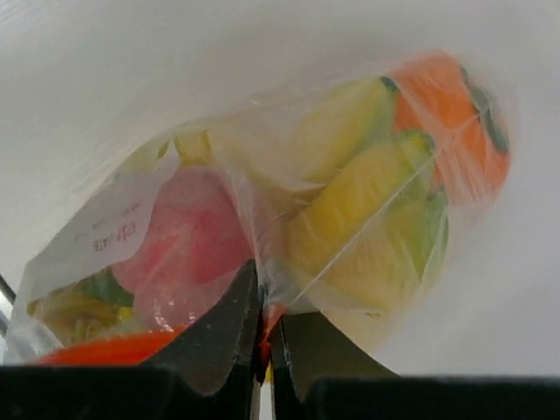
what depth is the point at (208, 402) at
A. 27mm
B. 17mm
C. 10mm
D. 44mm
D. 44mm
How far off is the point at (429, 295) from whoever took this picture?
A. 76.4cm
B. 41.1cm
B. 41.1cm
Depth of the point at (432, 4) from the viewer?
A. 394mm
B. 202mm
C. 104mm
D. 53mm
A. 394mm
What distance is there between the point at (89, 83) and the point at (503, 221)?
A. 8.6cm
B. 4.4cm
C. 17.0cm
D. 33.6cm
D. 33.6cm
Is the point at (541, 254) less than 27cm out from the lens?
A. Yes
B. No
B. No
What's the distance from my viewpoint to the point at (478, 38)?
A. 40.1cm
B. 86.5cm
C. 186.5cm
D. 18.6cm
A. 40.1cm
